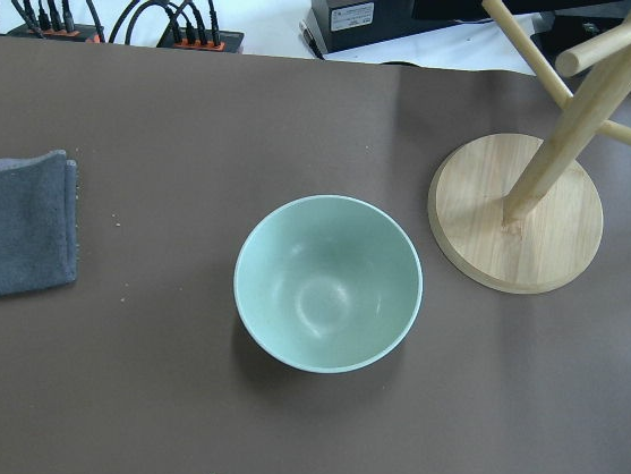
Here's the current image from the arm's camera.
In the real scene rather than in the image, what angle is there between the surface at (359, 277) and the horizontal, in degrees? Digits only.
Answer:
28
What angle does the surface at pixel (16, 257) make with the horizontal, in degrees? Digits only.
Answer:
4
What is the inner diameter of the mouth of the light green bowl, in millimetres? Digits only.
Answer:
123
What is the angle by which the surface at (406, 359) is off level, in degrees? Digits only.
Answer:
0
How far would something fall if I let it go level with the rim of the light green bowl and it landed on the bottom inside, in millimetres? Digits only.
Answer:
47
